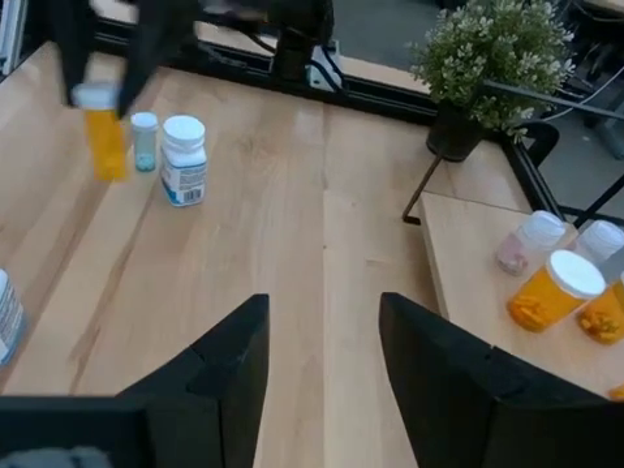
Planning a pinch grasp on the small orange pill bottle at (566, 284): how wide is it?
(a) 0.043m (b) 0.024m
(a) 0.043m
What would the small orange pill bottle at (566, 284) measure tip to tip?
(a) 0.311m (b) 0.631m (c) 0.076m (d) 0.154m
(c) 0.076m
